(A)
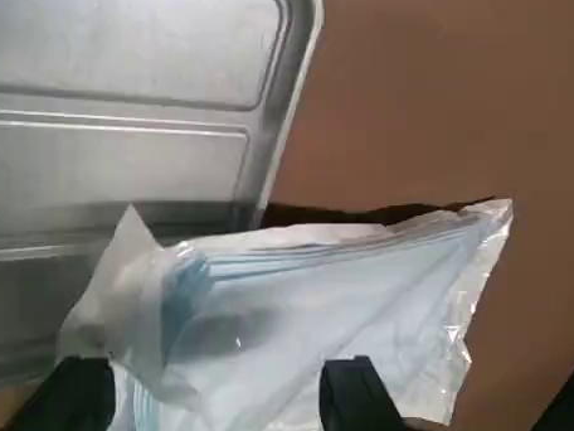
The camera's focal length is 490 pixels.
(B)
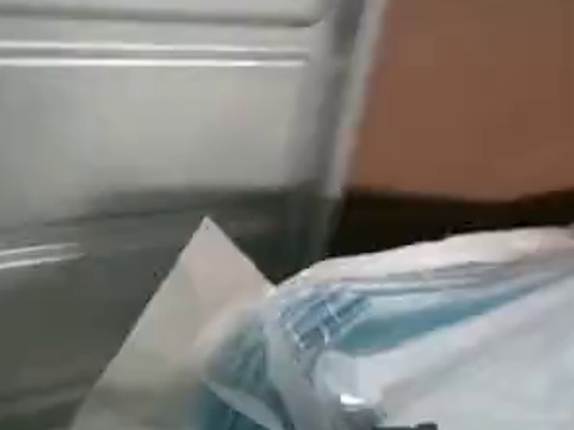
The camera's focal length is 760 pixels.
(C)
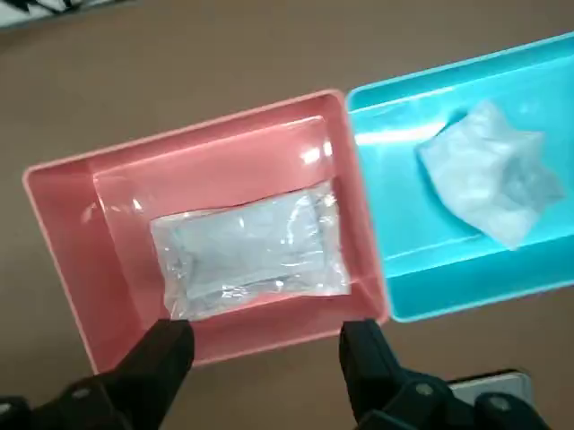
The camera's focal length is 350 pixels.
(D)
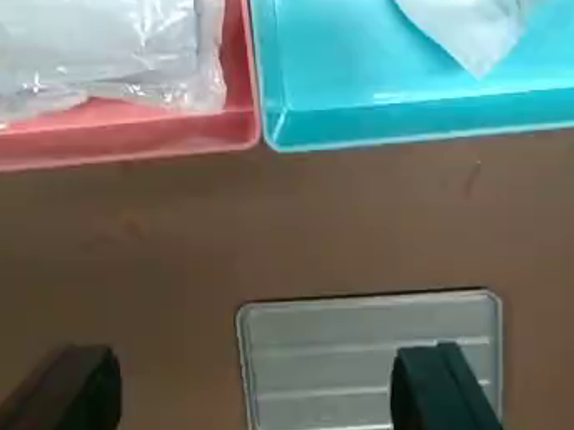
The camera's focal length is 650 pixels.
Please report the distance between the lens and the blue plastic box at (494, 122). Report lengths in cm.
45 centimetres
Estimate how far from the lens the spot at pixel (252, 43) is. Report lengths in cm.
43 centimetres
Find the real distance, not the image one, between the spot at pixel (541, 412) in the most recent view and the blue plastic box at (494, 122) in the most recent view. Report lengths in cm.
31 centimetres
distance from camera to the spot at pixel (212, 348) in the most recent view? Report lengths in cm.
61 centimetres
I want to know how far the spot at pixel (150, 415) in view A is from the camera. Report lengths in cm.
17 centimetres
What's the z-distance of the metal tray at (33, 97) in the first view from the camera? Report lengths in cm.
12 centimetres
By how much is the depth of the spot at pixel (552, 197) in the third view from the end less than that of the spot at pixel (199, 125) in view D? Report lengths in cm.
29 centimetres
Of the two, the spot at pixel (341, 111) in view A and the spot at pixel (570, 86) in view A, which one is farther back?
The spot at pixel (570, 86) in view A
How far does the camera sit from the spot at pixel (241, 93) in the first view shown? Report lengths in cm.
16 centimetres
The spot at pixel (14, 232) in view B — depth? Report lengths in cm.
16 centimetres
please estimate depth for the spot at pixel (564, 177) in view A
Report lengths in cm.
33 centimetres
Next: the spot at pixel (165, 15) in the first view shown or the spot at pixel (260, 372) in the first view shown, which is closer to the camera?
The spot at pixel (165, 15) in the first view shown
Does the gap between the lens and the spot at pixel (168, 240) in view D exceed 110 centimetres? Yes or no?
No
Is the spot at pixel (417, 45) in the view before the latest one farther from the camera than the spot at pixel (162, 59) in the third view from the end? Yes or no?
Yes
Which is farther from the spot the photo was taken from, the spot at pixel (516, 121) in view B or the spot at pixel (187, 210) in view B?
The spot at pixel (516, 121) in view B
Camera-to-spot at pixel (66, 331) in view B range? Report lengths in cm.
18 centimetres
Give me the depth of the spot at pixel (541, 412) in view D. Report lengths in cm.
62 centimetres
